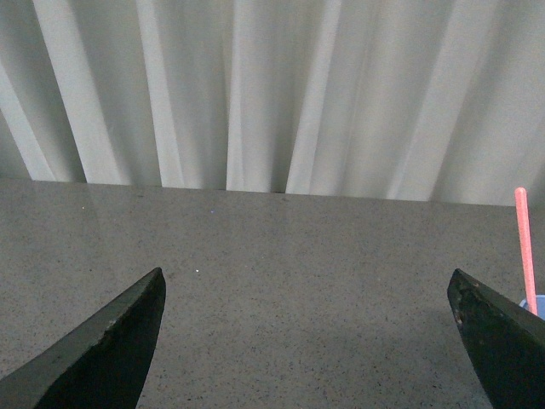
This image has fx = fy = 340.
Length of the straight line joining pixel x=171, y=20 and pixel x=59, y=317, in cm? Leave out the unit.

44.4

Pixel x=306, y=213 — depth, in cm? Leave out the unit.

63.2

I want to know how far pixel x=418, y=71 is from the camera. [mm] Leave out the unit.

552

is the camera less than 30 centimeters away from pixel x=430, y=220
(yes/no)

No

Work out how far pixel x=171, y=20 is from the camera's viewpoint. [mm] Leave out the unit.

510

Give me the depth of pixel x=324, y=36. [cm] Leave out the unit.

51.1

